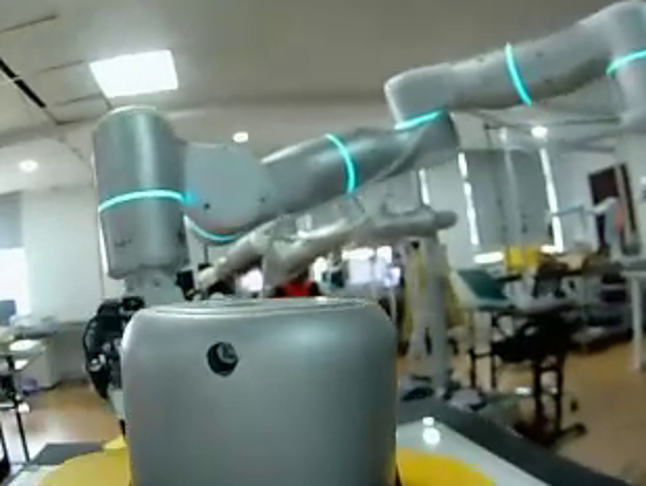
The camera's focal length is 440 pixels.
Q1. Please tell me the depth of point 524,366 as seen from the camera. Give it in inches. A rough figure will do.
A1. Roughly 126 in.

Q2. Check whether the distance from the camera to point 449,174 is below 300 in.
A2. Yep.

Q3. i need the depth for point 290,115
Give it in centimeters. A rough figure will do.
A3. Roughly 414 cm.

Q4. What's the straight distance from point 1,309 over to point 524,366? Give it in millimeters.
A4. Roughly 5305 mm.

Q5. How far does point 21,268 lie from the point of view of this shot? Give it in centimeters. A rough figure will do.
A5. Roughly 414 cm.

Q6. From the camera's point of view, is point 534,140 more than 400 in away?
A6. Nope.

